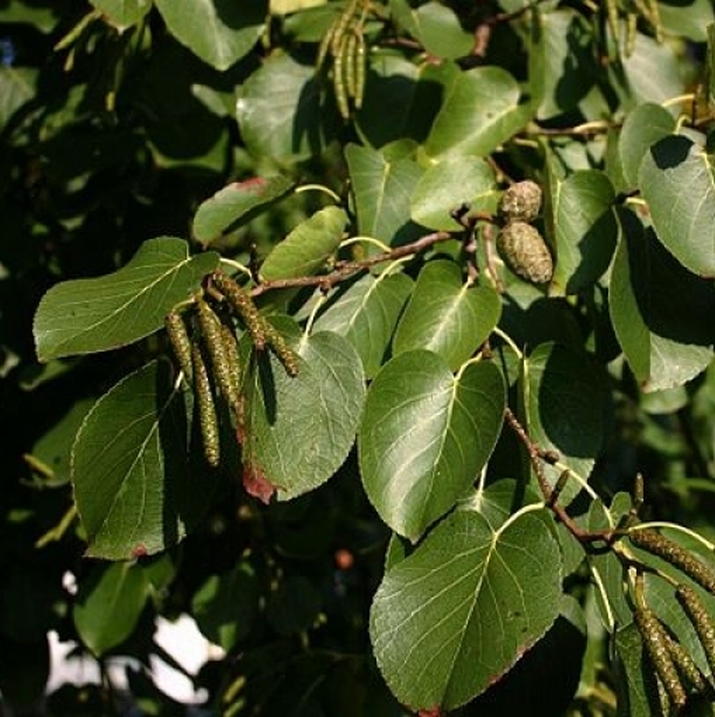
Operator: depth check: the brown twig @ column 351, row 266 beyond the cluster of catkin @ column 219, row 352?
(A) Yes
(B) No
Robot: A
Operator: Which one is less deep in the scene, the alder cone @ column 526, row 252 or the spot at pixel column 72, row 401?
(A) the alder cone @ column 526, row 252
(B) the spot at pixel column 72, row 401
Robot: A
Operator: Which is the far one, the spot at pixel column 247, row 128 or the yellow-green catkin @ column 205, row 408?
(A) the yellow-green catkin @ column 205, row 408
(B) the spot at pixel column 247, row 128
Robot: B
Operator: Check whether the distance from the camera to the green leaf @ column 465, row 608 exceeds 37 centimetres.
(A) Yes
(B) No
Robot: A
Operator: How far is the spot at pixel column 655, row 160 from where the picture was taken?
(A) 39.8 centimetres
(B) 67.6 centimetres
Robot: B
